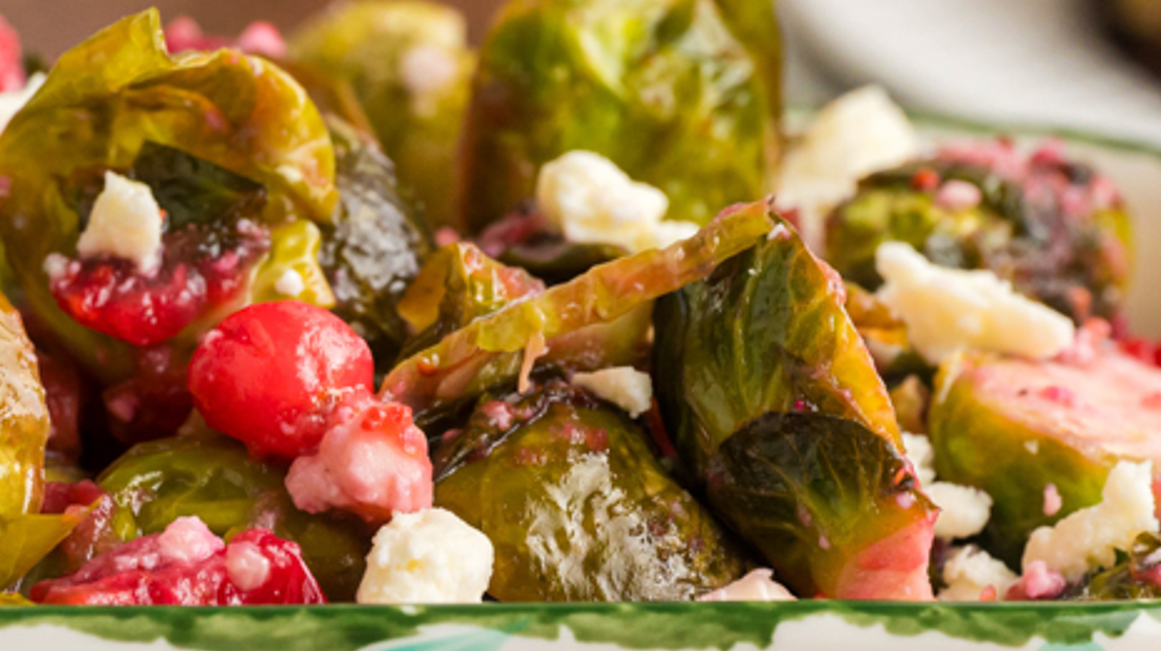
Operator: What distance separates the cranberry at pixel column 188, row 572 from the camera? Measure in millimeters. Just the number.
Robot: 336
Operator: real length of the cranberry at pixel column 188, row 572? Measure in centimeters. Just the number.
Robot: 1.9
